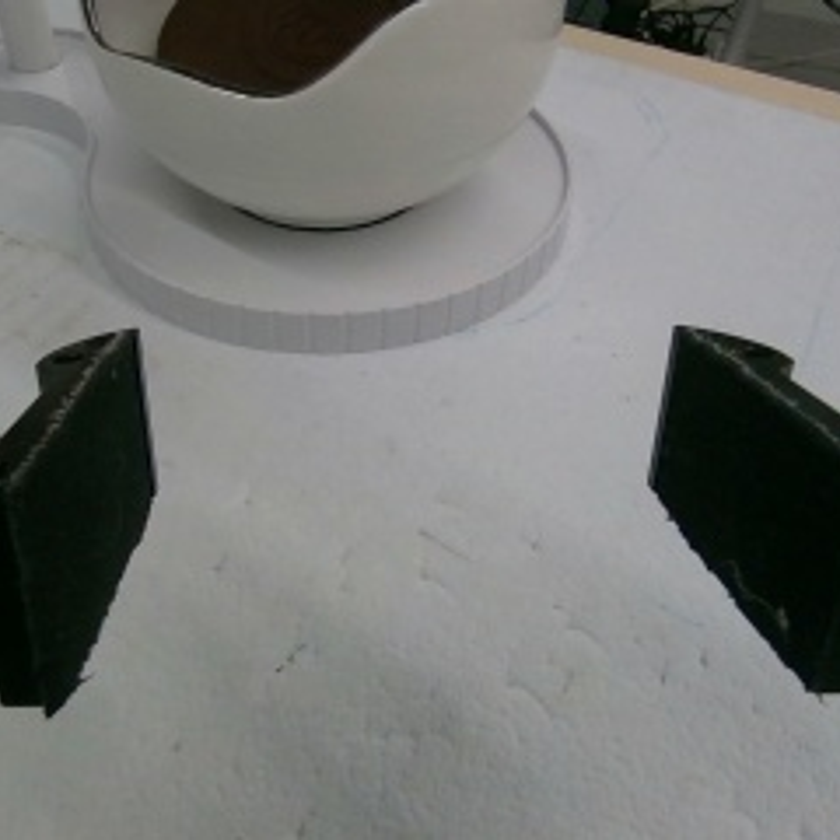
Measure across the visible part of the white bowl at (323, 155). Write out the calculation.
Actual size ≈ 10.9 cm
Opposite edges: (120, 113), (526, 113)
Size in pixels = 526 − 120 = 406 px
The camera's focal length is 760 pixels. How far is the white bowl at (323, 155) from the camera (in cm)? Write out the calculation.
Depth = focal length × actual size ÷ size in pixels = 760 × 10.9 ÷ 406 = 20.4 cm
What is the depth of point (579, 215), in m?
0.261
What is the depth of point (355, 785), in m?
0.141
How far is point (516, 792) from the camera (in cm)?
14.0
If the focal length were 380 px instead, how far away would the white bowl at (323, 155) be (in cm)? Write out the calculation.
Depth = focal length × actual size ÷ size in pixels = 380 × 10.9 ÷ 406 = 10.2 cm
